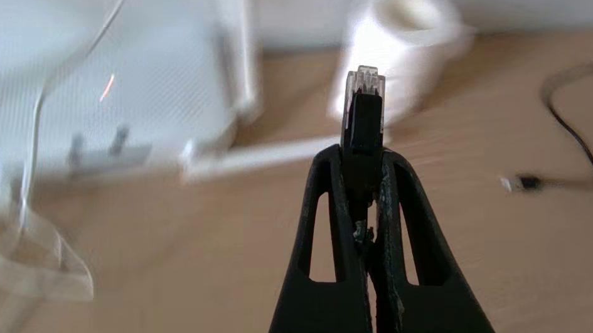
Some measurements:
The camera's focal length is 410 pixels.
(1) How far away from the viewer does the surface at (x=463, y=110) sit, in meters?
Solution: 0.415 m
(2) In this picture, how far from the camera is the surface at (x=17, y=43), in meters?
Solution: 0.350 m
(3) Quick one: depth of the surface at (x=61, y=27), in meters?
Solution: 0.348 m
(4) The surface at (x=149, y=286) to the surface at (x=233, y=159), how far, in meters?
Solution: 0.125 m
(5) What distance separates the surface at (x=149, y=286) from the camera, in meters?
Solution: 0.318 m
(6) What's the camera's distance to the surface at (x=233, y=159), in meters?
Solution: 0.362 m
